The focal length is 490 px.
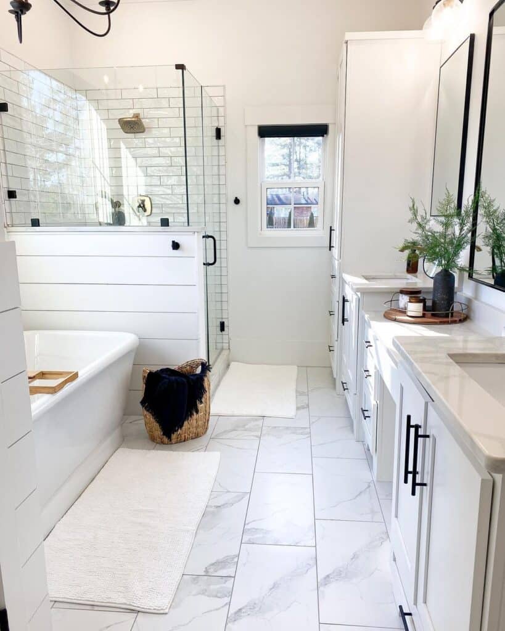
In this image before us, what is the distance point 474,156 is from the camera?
234cm

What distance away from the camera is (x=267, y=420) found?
331 cm

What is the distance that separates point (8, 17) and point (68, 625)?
3.43 meters

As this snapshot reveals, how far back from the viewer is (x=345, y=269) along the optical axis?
134 inches

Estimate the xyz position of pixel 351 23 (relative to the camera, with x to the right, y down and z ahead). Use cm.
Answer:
(77, -226, 381)

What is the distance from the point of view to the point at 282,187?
419cm

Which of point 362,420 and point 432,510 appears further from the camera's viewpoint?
point 362,420

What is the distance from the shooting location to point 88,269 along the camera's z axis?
322cm

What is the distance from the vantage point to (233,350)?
4.46 m

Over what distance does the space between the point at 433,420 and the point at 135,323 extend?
2.37 m

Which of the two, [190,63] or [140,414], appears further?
[190,63]

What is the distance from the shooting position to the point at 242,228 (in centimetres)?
421

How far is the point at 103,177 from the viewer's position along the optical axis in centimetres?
316

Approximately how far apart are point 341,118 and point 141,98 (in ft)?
4.34

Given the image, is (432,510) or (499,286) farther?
(499,286)

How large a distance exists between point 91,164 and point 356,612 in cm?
285

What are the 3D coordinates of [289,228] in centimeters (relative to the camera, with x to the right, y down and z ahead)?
(32, -75, 427)

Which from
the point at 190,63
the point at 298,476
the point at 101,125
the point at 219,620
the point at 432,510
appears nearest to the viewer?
the point at 432,510

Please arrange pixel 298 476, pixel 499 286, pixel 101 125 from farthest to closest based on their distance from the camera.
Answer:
pixel 101 125 > pixel 298 476 > pixel 499 286

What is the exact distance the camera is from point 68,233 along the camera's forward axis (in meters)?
3.18

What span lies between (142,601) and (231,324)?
2834 millimetres

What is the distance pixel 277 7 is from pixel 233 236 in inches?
71.4

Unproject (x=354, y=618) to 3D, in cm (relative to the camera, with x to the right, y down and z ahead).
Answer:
(35, 103, 167)
